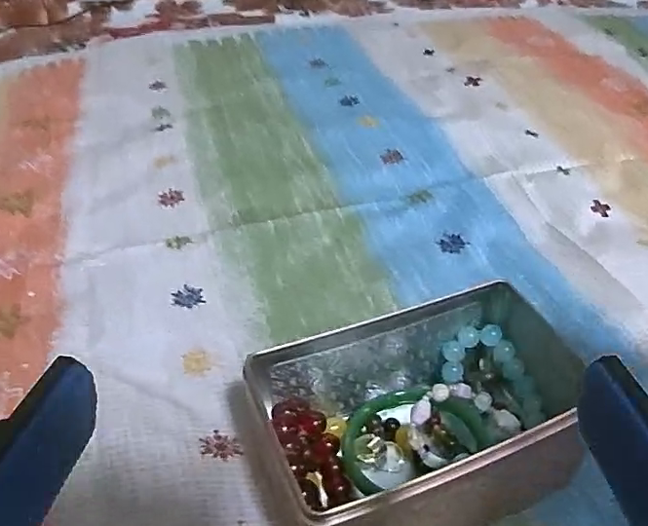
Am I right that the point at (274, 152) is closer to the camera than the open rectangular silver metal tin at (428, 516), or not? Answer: no
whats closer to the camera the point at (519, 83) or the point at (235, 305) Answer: point at (235, 305)
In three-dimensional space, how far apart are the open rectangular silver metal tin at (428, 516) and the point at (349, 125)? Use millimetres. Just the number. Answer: 402
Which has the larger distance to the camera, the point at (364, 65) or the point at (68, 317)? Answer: point at (364, 65)
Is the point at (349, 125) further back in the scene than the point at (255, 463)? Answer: yes
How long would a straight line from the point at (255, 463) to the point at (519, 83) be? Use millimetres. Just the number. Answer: 518
